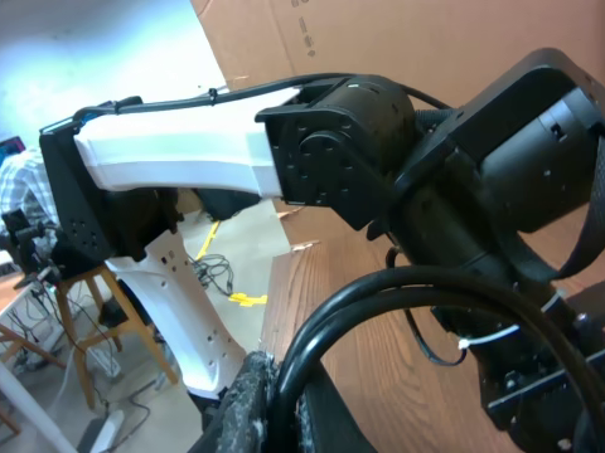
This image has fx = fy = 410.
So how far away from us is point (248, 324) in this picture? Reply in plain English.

The distance from the camera to point (248, 324) comes out to 2.42 m.

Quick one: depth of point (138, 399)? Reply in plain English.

From the lens, point (138, 399) is about 2.08 m away.

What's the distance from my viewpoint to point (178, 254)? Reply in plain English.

The distance from the camera to point (178, 254) is 0.41 m.

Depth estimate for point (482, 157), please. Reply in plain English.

The estimated depth of point (482, 157) from the camera is 0.20 m.

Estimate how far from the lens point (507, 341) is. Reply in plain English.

Measured from the camera, point (507, 341) is 0.21 m away.

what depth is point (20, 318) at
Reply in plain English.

The depth of point (20, 318) is 2.92 m.

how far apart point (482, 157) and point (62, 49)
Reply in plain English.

Taking depth into account, point (482, 157) and point (62, 49) are 4.05 m apart.

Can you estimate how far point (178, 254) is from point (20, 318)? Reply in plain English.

Measured point to point, point (20, 318) and point (178, 254) are 3.23 m apart.

